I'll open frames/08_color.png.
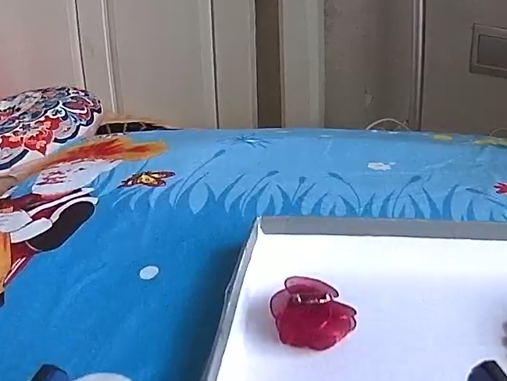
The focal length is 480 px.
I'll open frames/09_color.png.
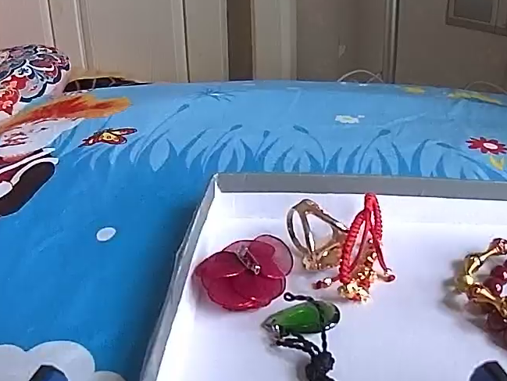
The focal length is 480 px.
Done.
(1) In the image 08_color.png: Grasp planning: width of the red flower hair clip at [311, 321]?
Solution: About 4.1 centimetres
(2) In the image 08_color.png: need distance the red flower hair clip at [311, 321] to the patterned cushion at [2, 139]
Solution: About 58.9 centimetres
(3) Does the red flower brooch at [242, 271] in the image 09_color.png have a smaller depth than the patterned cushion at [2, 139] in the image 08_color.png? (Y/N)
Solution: Y
